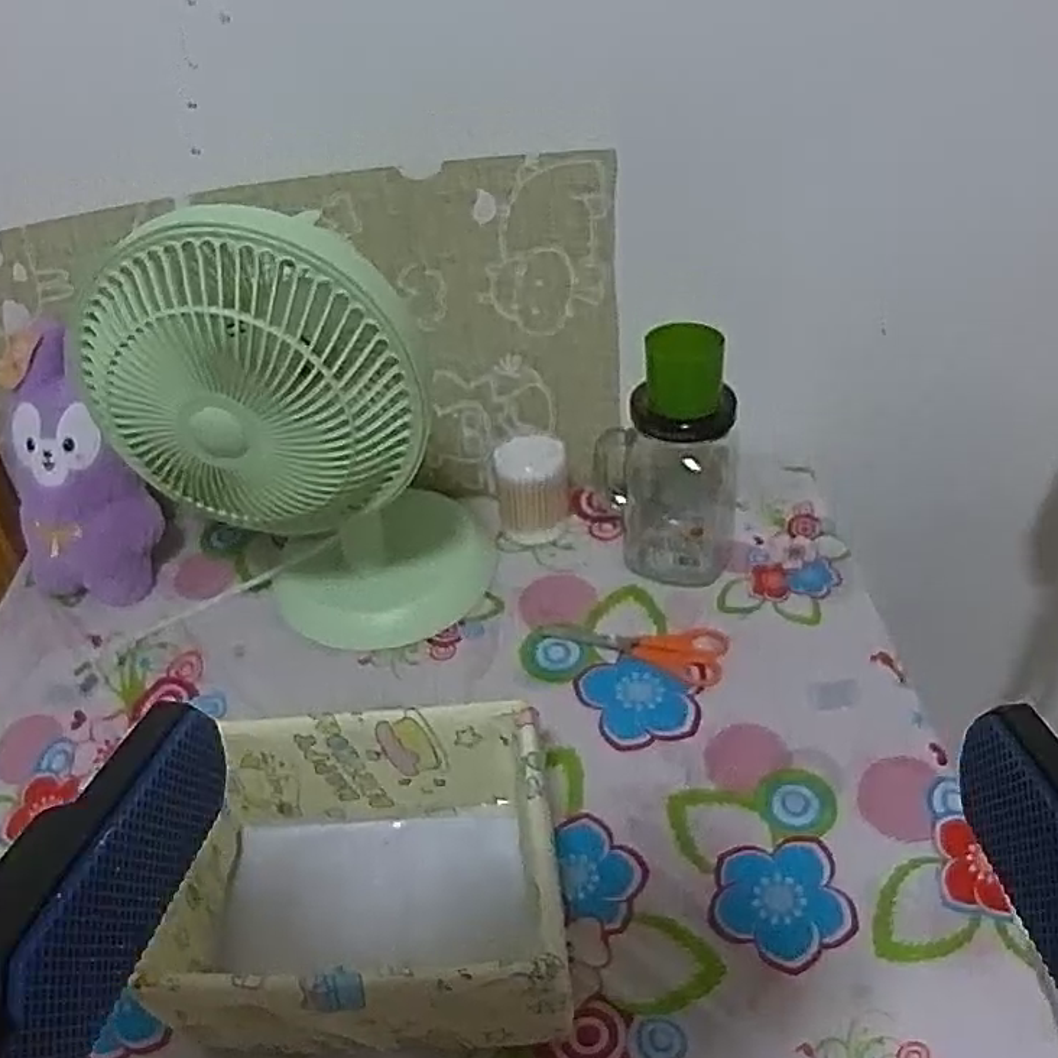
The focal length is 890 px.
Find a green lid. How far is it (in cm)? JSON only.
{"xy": [681, 351], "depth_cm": 55.8}
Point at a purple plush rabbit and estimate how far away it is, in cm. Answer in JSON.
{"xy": [94, 528], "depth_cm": 60.7}
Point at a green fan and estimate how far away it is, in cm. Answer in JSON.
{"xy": [255, 372], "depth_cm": 42.7}
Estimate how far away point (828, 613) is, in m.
0.613
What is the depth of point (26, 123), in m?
0.532
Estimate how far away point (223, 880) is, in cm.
42.6
